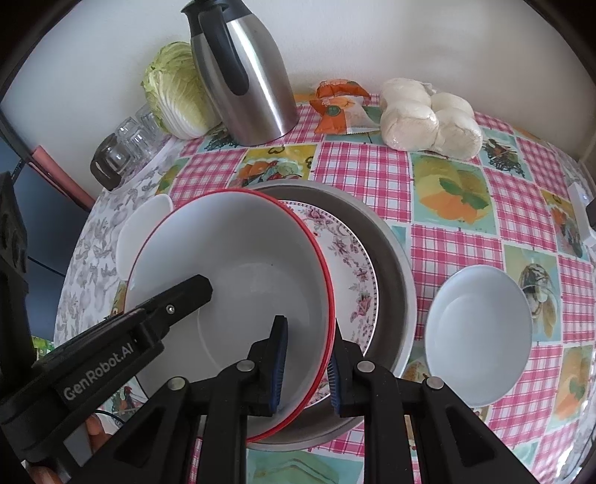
- Need the farther of the wide metal pan at (395,268) and the checked tablecloth at (455,246) from the camera. Reply in plain English.
- The checked tablecloth is deeper.
- Let me know the depth of point (248,456). Round it. Reply in plain English.
- That's 7 inches.
- Is it the case that point (223,220) is closer to the camera than point (430,137)?
- yep
- Give me the depth of point (338,294). Round it. Reply in plain English.
- 7 inches or so.
- Depth reading at point (317,230)? Round it. Reply in plain English.
- I'd say 8 inches.
- What's the camera depth reading for point (321,390)? Round it. Reply in plain English.
- 6 inches from the camera.
